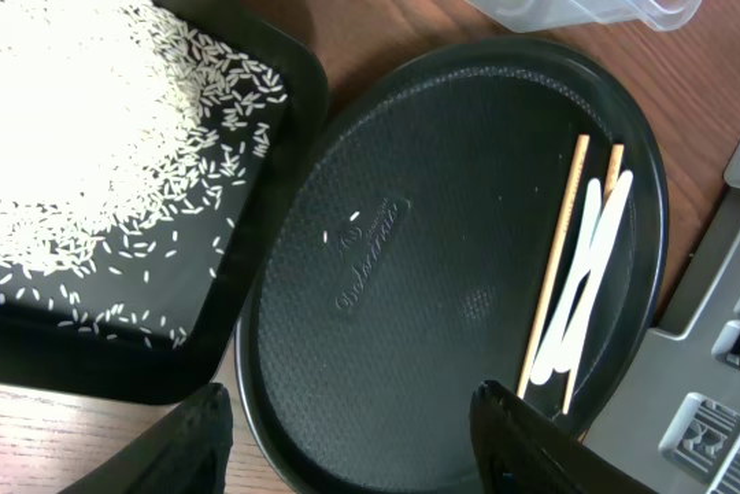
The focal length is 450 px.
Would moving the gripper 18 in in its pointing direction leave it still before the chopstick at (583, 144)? no
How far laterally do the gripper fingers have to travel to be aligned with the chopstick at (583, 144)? My estimate is 17.1 cm right.
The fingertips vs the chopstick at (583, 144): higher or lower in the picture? In the picture, the fingertips appear lower than the chopstick at (583, 144).
